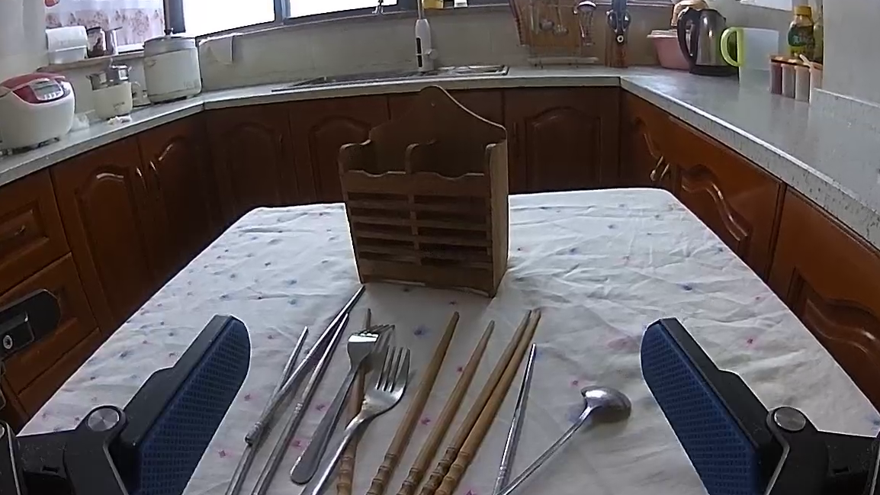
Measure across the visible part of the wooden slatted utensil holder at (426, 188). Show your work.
Actual size ≈ 18.7 cm
Opposite edges: (423, 90), (423, 283)
Apparent size = 283 - 90 = 193 px
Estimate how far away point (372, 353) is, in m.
0.349
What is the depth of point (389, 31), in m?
1.907
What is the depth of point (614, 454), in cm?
23.0
